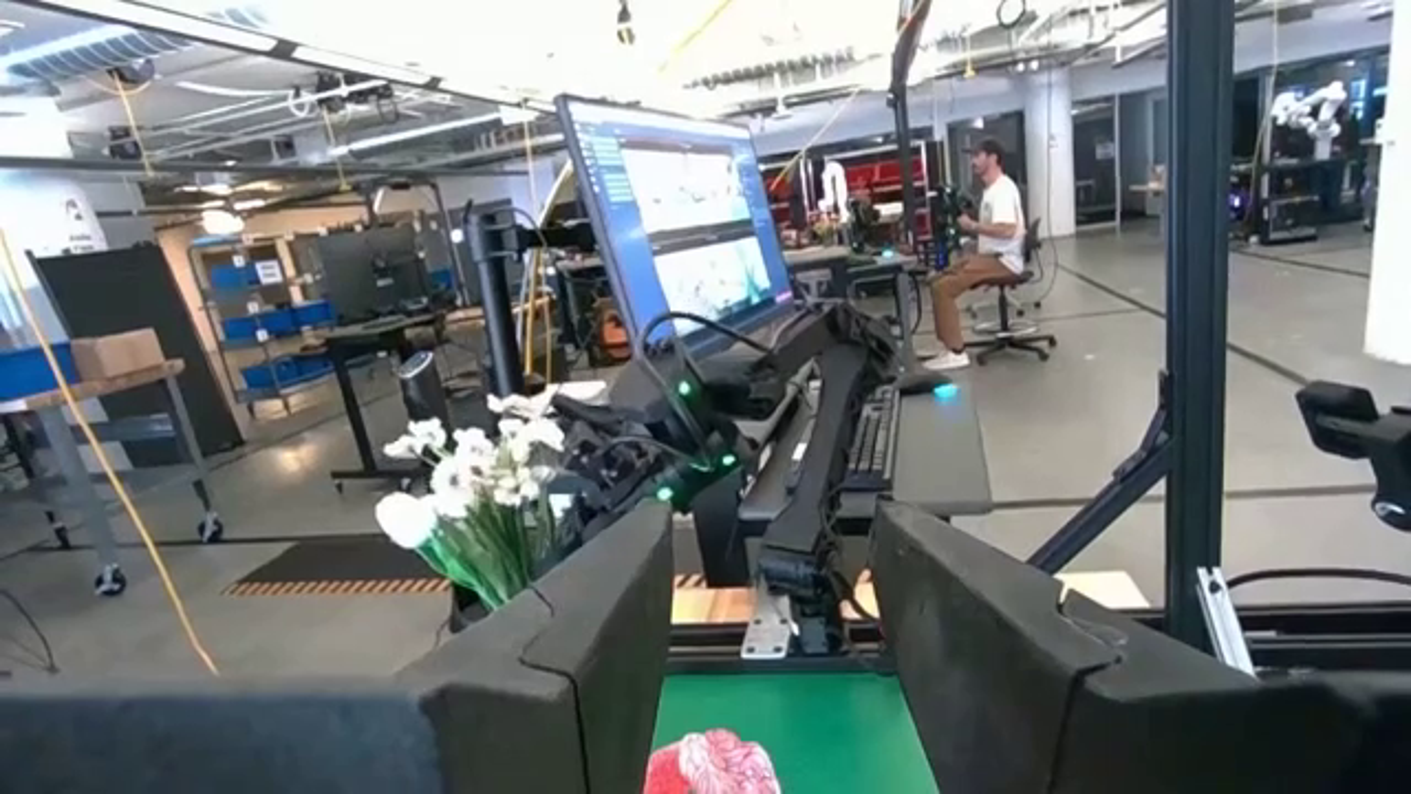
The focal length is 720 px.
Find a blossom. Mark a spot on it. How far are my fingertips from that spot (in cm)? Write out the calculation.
Where the fingertips would meet: pixel (778, 528), depth ~ 11.0 cm
Blossom: pixel (404, 510), depth ~ 54.9 cm
Forward = object depth - fingertip depth = 54.9 - 11.0 = 43.9 cm
Right of the fingertips ~ -24.7 cm
Down from the fingertips ~ 6.3 cm
Total distance = sqrt(forward**2 + right**2 + down**2) = sqrt(43.9**2 + (-24.7)**2 + 6.3**2) = 50.8 cm
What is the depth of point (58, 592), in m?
3.35
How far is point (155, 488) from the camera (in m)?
3.99
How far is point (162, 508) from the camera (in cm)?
406.6
